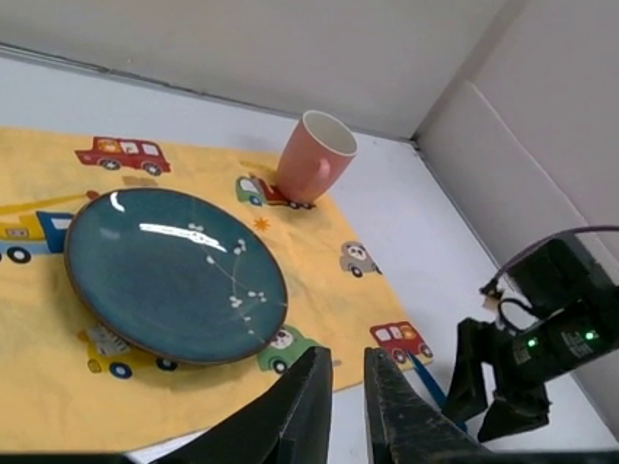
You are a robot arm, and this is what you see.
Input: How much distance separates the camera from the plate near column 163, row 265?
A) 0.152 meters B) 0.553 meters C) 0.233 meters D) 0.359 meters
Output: B)
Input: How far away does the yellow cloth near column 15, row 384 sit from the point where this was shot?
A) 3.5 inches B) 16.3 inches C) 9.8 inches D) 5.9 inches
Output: B)
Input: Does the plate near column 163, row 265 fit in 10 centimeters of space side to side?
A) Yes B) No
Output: B)
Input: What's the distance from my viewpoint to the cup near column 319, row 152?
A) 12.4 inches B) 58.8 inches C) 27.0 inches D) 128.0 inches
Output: C)
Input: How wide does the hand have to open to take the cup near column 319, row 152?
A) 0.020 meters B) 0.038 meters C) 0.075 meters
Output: C)
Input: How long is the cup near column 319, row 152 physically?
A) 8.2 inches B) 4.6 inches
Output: B)
